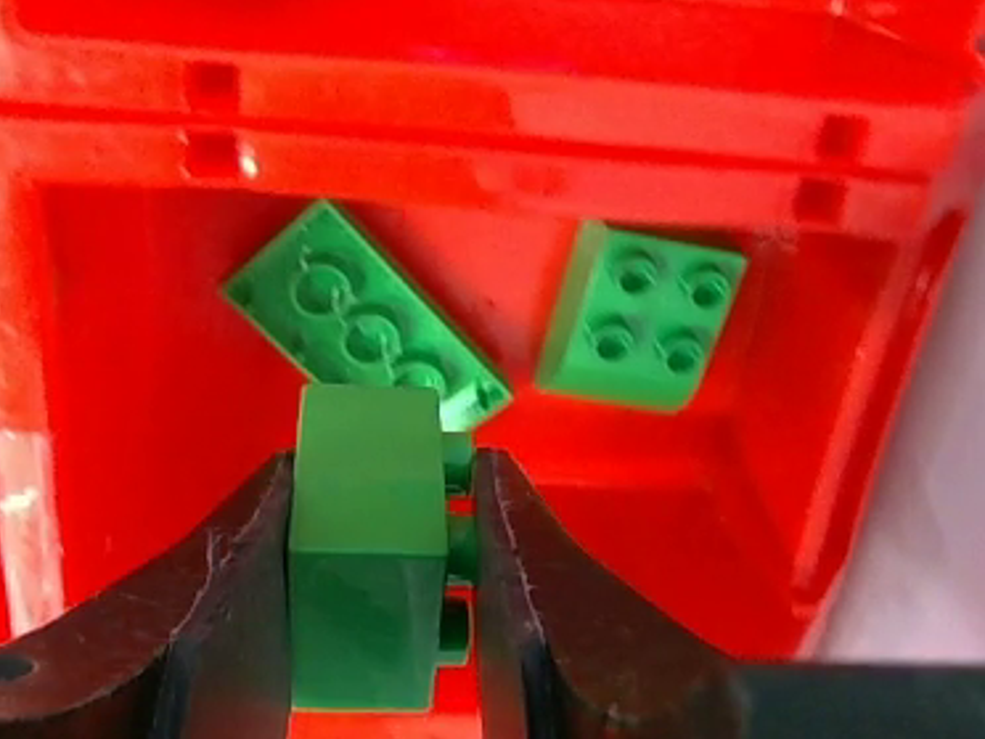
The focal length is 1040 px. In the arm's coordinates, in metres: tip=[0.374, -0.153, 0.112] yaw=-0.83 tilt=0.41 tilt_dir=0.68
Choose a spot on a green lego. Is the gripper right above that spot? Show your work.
Green lego: pixel (366, 539)
Where the gripper would land: (386, 470)
Error right in the image ~ -0.002 m
Error up in the image ~ 0.004 m
Image right, in the arm's axes = (cos(yaw), sin(yaw)) = (cos(-0.83), sin(-0.83)) = (0.675, -0.738)
Image up, in the arm's axes = (-sin(yaw), cos(yaw)) = (0.738, 0.675)
Move = error right * image right + error up * image up = -0.002 * (0.675, -0.738) + 0.004 * (0.738, 0.675) = (0.002, 0.004) m
New position = tip + move = (0.374, -0.153) + (0.002, 0.004) = (0.376, -0.149) m
Length of the move = sqrt(0.002**2 + 0.004**2) = 0.004 m
Lined up (within 0.02 m)? 0.004 < 0.02, so yes
